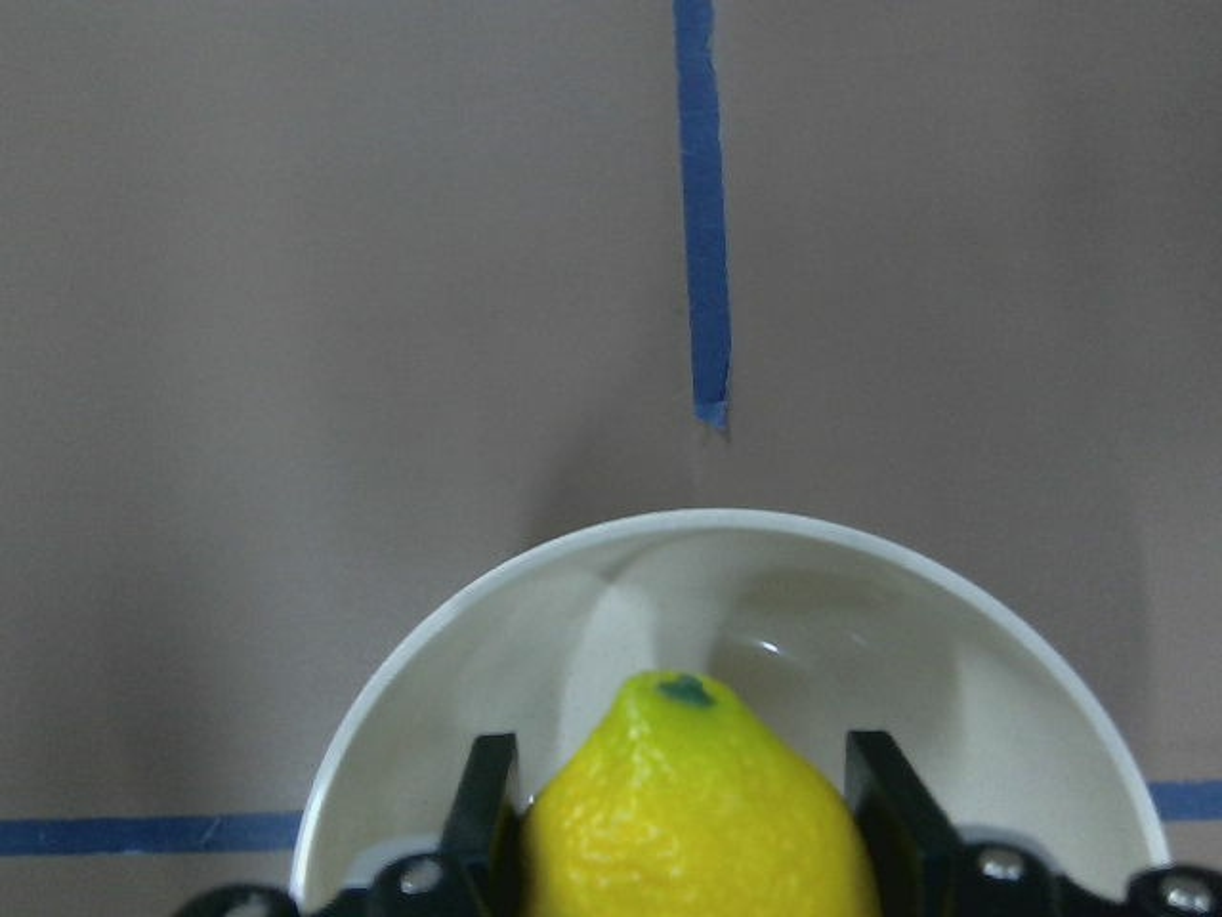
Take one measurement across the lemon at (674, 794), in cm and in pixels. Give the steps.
Physical span: about 4.6 cm
Opposite edges: (539, 794), (839, 794)
Span in pixels = 839 - 539 = 300 px
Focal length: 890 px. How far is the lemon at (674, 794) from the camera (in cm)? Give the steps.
Depth = focal length * physical span / span in pixels = 890 * 4.6 / 300 = 13.6 cm
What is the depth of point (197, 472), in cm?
23.1
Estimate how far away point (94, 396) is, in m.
0.23
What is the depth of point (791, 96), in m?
0.21
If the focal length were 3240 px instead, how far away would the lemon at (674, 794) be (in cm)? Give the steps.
Depth = focal length * physical span / span in pixels = 3240 * 4.6 / 300 = 49.7 cm
